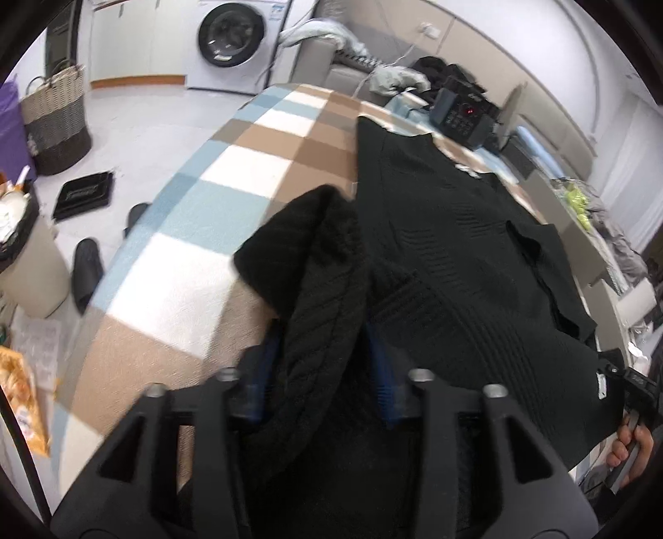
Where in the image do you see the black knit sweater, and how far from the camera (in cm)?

(456, 248), 24 centimetres

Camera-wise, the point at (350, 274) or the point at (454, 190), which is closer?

The nearer one is the point at (350, 274).

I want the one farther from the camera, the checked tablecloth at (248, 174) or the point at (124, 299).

It would be the checked tablecloth at (248, 174).

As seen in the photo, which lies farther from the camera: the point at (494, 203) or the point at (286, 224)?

The point at (494, 203) is further away.

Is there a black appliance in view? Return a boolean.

True

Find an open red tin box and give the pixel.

I don't see the open red tin box anywhere in the frame.

